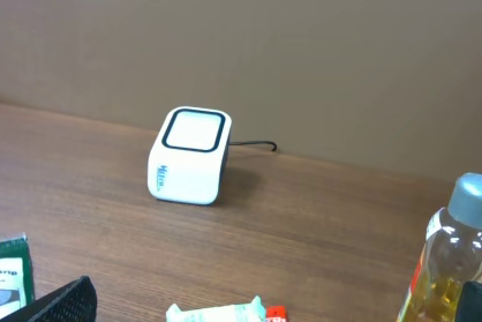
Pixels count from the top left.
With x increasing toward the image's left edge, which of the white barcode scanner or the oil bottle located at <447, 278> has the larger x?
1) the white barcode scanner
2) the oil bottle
1
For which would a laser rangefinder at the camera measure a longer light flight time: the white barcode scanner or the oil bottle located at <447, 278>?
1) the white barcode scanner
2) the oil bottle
1
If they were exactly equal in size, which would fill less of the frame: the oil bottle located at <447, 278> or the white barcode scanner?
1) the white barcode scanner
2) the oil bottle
1
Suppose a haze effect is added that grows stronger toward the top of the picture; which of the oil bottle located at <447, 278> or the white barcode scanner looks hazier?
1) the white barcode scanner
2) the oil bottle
1
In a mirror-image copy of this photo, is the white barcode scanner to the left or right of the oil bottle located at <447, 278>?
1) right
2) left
1
